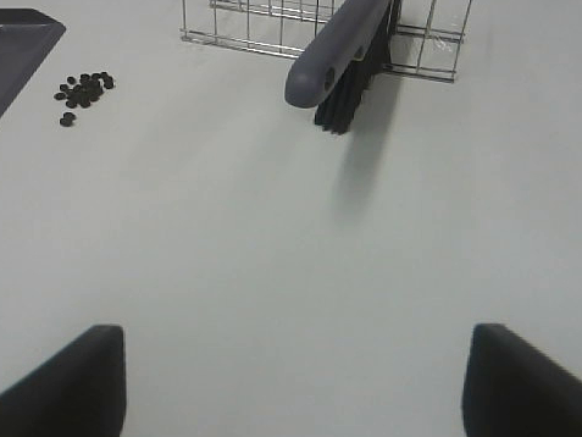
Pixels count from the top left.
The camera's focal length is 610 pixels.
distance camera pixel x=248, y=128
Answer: Around 57.8 centimetres.
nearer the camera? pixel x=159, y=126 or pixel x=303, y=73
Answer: Closer: pixel x=303, y=73
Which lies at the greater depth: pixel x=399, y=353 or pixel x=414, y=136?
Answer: pixel x=414, y=136
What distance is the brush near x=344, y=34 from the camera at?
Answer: The camera is 45.8 centimetres from the brush near x=344, y=34.
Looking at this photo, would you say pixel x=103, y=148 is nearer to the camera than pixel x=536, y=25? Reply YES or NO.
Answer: YES
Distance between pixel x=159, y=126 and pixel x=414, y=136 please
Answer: Best guess: 24.2 centimetres.
